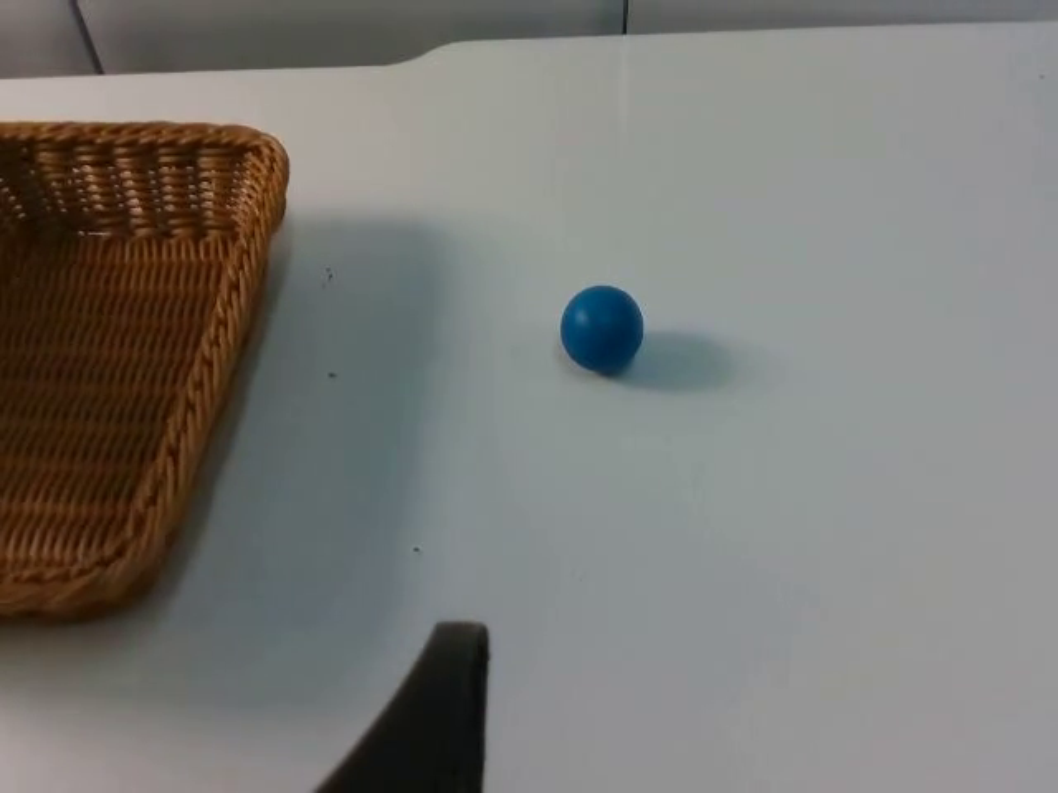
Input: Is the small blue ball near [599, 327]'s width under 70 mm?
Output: yes
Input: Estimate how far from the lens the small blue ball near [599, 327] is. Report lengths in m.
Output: 0.497 m
